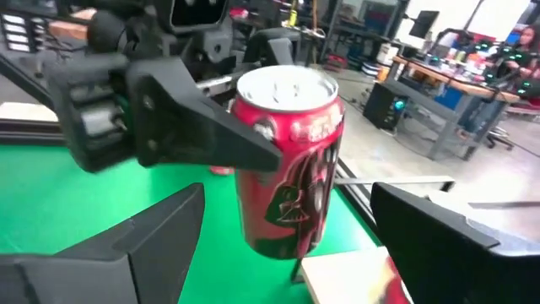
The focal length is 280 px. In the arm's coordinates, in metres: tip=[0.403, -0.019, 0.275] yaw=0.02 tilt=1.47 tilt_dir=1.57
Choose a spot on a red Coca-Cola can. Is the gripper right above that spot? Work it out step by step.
Red Coca-Cola can: at (288, 104)
Where the gripper would land: below the image
Offset right in the image: about -0.006 m
Offset up in the image: about 0.039 m
Image right, in the arm's axes = (cos(yaw), sin(yaw)) = (cos(0.02), sin(0.02)) = (1.000, 0.020)
Image up, in the arm's axes = (-sin(yaw), cos(yaw)) = (-0.020, 1.000)
Move = offset right * image right + offset up * image up = -0.006 * (1.000, 0.020) + 0.039 * (-0.020, 1.000) = (-0.007, 0.039) m
Goal = tip + move = (0.403, -0.019) + (-0.007, 0.039) = (0.396, 0.020) m
Distance to move = sqrt((-0.007)^2 + 0.039^2) = 0.040 m
Lined up (within 0.02 m)? 0.040 >= 0.02, so no
